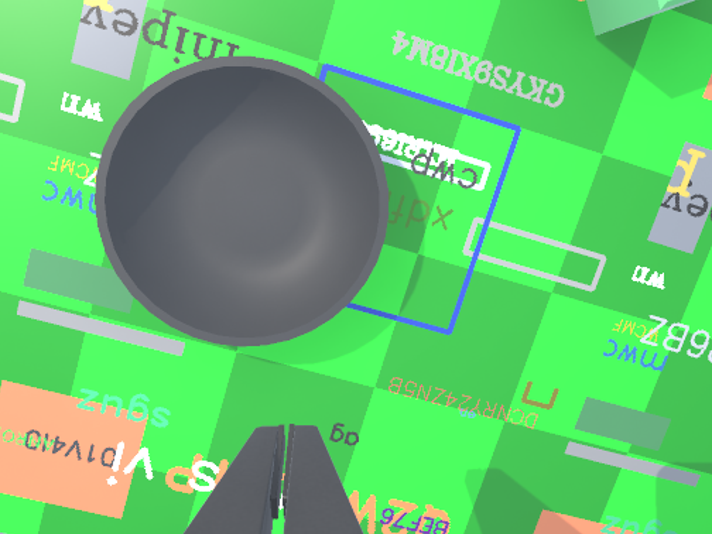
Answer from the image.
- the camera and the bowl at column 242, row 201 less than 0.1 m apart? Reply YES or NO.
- NO
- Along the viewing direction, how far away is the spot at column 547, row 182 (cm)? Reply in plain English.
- The range from the camera to the spot at column 547, row 182 is 20.8 cm.
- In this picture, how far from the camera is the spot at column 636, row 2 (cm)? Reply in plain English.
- The depth of the spot at column 636, row 2 is 17.0 cm.
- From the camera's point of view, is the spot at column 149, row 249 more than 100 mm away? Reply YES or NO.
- YES
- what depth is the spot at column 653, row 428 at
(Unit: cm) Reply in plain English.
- The distance between the lens and the spot at column 653, row 428 is 23.3 cm.
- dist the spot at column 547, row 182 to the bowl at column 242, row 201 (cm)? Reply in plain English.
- distance from the spot at column 547, row 182 to the bowl at column 242, row 201 is roughly 11.1 cm
